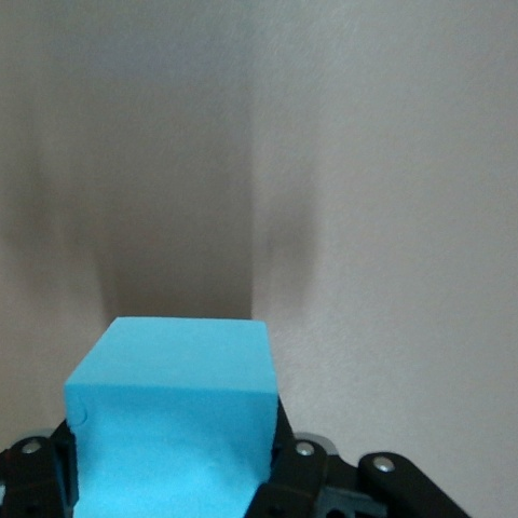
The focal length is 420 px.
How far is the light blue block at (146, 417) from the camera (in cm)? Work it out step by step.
Physical size ≈ 5.8 cm
Edges: (67, 417), (275, 417)
Apparent size = 275 - 67 = 208 px
Distance from the camera = focal length * physical size / apparent size = 420 * 5.8 / 208 = 11.7 cm
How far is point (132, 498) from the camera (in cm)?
12.1
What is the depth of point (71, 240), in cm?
19.7
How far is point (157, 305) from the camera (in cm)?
20.0
